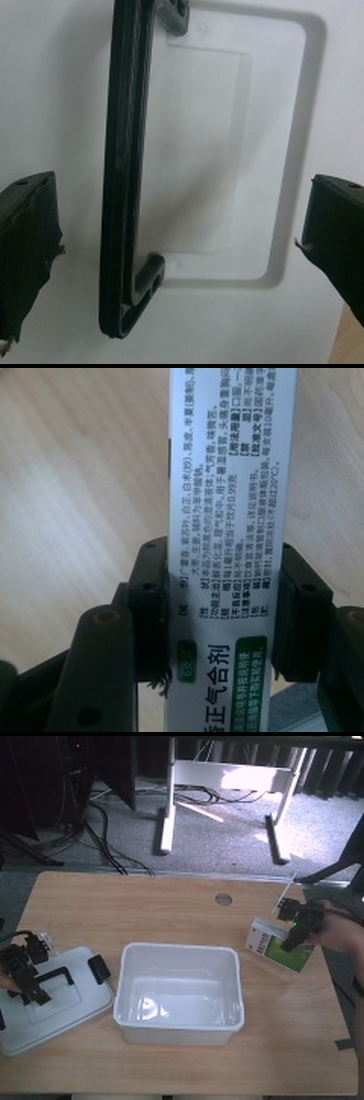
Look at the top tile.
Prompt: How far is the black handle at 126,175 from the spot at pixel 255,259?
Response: approx. 9.2 cm

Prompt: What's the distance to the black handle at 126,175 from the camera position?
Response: approx. 7.7 cm

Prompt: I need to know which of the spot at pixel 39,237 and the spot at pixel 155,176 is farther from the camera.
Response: the spot at pixel 155,176

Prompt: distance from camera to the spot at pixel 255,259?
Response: approx. 14.8 cm

